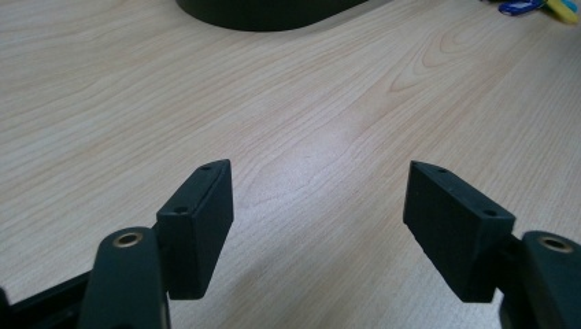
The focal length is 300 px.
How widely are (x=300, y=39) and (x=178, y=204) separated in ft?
0.647

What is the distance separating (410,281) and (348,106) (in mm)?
108

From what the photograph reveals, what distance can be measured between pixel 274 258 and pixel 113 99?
135 mm

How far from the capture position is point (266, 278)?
118 mm

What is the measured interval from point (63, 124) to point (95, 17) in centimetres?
11.9

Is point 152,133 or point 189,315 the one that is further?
point 152,133

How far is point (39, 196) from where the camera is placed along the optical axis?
0.132 m

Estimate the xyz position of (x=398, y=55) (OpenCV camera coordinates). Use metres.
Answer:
(0.082, -0.084, 0.228)

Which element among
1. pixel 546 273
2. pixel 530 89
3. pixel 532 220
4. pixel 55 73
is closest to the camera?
pixel 546 273

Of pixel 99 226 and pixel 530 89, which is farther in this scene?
pixel 530 89

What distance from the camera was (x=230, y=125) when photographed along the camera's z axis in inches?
6.63

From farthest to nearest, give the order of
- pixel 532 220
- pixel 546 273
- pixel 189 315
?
1. pixel 532 220
2. pixel 189 315
3. pixel 546 273

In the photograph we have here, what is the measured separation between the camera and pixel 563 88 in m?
0.216

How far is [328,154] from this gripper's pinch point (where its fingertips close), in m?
0.050

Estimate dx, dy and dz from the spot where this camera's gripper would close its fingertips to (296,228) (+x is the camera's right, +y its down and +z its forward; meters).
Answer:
(-0.007, 0.021, 0.019)

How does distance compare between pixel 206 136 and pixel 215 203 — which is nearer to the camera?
pixel 215 203

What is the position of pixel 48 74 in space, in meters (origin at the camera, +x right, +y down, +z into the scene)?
(-0.150, -0.056, 0.183)

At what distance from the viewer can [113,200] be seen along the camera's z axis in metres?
0.134

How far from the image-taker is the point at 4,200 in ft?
0.424

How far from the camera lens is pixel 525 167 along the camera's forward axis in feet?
0.542

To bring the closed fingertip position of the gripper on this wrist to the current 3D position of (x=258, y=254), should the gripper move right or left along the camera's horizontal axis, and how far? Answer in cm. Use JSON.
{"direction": "left", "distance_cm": 2.3}

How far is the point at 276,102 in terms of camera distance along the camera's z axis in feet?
0.603

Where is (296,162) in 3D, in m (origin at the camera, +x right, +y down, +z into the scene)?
(0.003, -0.001, 0.156)

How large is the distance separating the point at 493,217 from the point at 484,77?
0.195 meters

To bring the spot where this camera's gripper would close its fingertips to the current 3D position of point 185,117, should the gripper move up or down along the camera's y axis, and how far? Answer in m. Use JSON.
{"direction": "up", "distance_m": 0.035}

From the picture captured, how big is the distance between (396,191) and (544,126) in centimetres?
12.1

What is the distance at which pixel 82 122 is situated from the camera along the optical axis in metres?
0.161
